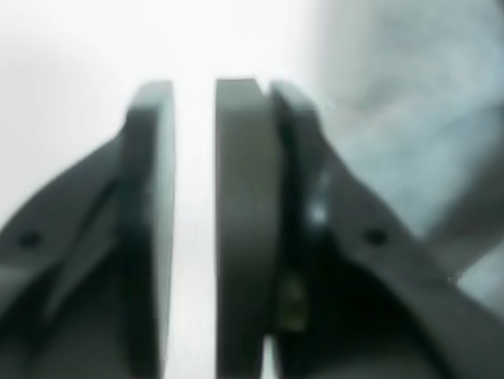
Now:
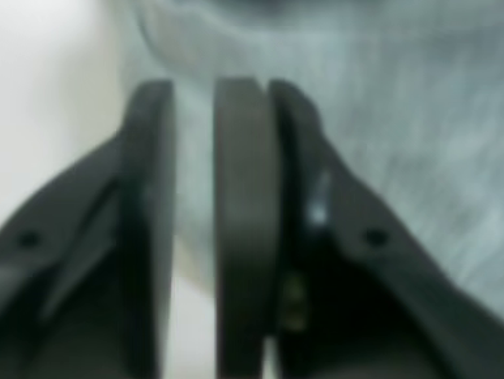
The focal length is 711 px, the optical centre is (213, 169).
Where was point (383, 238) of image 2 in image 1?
on the gripper
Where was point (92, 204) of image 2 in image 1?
on the gripper
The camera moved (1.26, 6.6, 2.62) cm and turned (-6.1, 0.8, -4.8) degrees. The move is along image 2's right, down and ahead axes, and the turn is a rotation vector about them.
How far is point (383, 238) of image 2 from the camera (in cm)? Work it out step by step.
Same point in image 1: it moves with the camera, so can't triangulate
Depth by eye ≈ 8.5 cm
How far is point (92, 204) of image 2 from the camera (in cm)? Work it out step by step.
Same point in image 1: it moves with the camera, so can't triangulate
Depth by eye ≈ 9.0 cm
